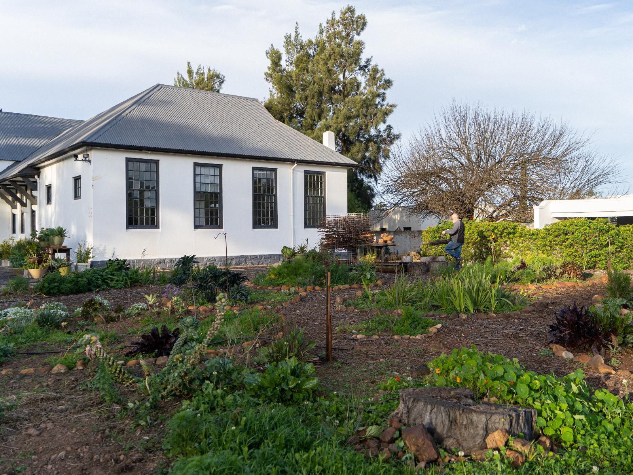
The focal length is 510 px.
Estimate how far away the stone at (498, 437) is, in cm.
287.1
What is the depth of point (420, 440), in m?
2.830
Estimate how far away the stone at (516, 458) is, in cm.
276.2
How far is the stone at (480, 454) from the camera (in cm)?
286.7
